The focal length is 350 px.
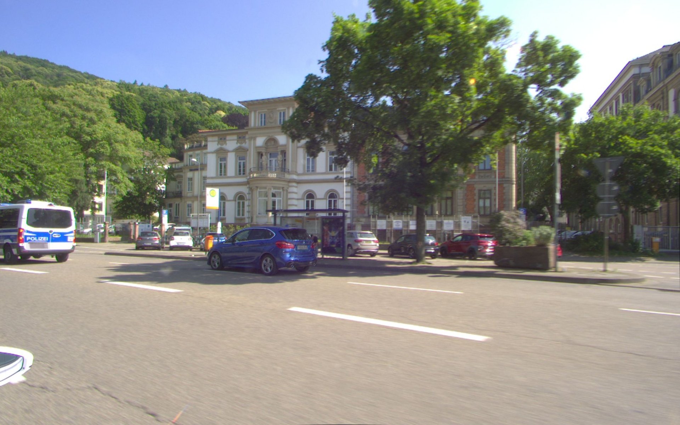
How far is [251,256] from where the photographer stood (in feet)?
37.5

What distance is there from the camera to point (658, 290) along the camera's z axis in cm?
876

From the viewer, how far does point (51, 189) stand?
34.5 m

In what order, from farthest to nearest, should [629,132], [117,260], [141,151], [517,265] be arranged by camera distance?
[141,151] → [629,132] → [117,260] → [517,265]

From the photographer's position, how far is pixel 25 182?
104ft

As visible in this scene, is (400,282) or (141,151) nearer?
(400,282)

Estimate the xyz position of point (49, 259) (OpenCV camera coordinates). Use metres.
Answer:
(-13.17, 1.75, 15.72)

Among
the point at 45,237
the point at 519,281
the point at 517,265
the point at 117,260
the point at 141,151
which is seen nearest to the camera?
the point at 519,281

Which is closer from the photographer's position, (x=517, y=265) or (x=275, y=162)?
(x=517, y=265)

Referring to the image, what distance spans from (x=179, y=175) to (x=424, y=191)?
59.7 meters

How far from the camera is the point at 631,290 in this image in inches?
342

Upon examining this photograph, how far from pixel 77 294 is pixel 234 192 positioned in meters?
32.7

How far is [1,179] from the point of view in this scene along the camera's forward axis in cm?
2821

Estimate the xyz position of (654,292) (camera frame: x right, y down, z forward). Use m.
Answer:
(7.76, 1.73, 8.59)

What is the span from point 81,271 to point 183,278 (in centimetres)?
413

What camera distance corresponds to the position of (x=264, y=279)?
9.97m

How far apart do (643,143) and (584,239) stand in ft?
24.6

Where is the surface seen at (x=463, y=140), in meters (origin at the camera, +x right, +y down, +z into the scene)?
(4.52, -2.75, 12.75)

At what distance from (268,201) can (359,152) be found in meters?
18.1

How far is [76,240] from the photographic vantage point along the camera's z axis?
14.8 m

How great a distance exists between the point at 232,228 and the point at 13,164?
1870 centimetres

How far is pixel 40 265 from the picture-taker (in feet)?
41.8

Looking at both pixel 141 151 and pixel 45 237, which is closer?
pixel 45 237
